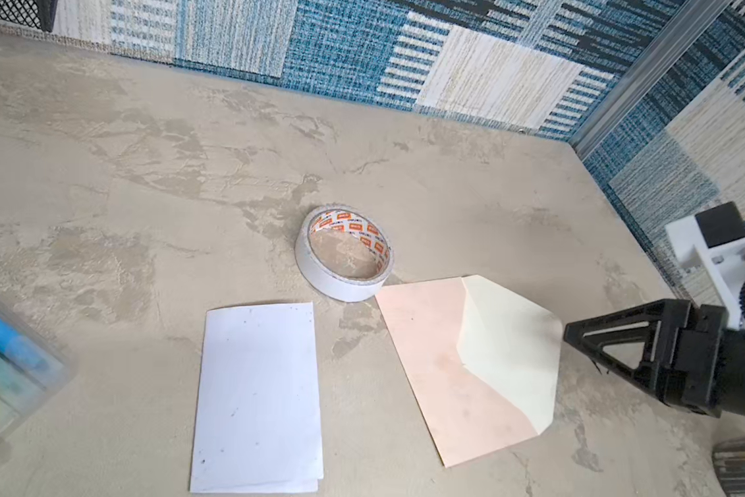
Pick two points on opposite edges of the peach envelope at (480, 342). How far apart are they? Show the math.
Actual span ≈ 16.3 cm
Edge pixels: (455, 277), (520, 442)
Span in pixels = √((520 − 455)² + (442 − 277)²) = 177 px
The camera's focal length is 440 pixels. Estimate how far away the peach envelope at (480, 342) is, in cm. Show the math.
Distance = focal length × actual span / span in pixels = 440 × 16.3 / 177 = 40.5 cm
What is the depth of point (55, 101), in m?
0.409
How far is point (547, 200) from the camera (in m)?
0.641
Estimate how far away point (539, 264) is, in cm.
54.4
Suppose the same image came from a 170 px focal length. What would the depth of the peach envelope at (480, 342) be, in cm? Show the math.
Distance = focal length × actual span / span in pixels = 170 × 16.3 / 177 = 15.7 cm
